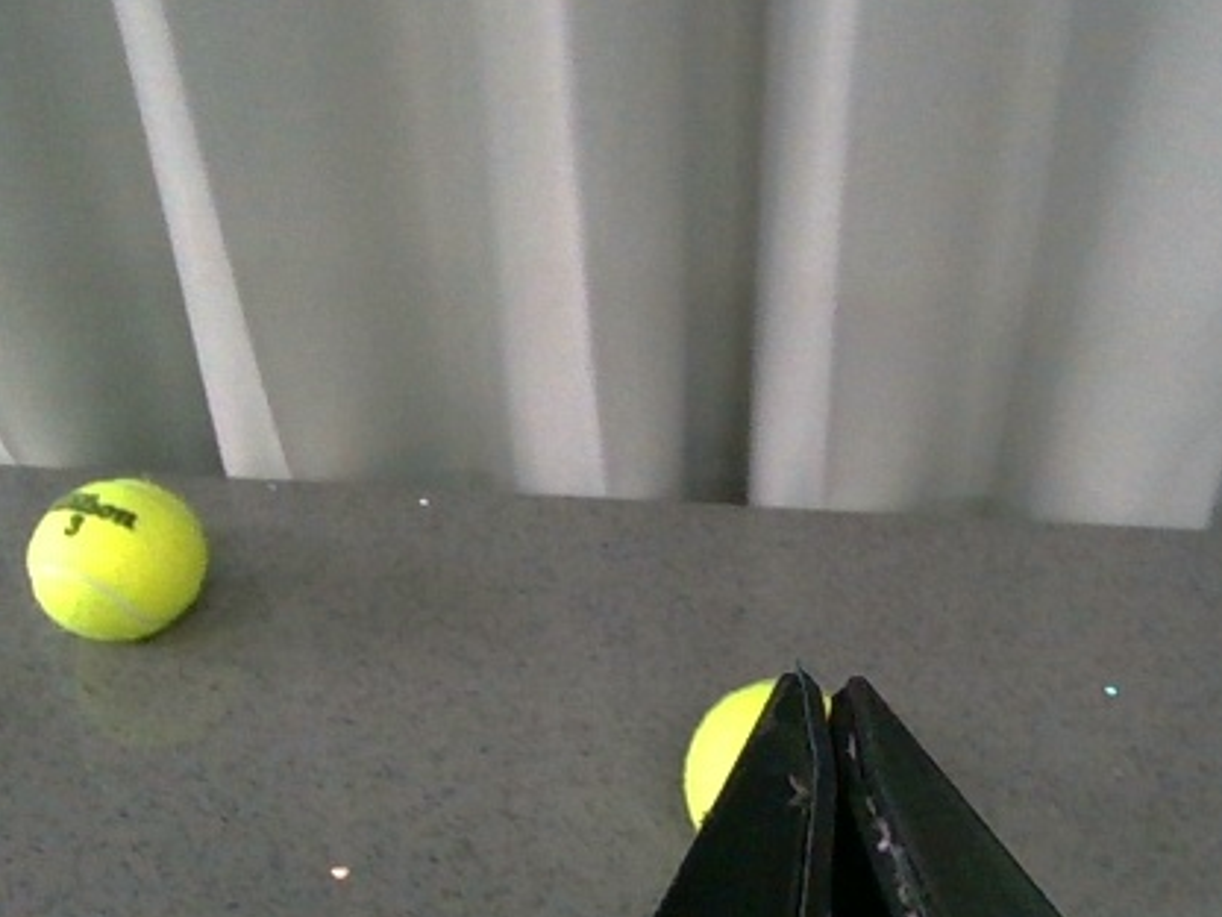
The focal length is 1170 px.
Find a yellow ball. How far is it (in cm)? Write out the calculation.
Pixel: (118, 551)
Edge pixels: (117, 480), (117, 639)
Apparent size = 639 - 480 = 159 px
Physical size ≈ 6.8 cm
Distance from the camera = focal length · physical size / apparent size = 1170 · 6.8 / 159 = 50.0 cm
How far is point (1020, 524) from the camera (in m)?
0.612
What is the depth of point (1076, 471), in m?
0.608
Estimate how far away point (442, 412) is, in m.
0.634
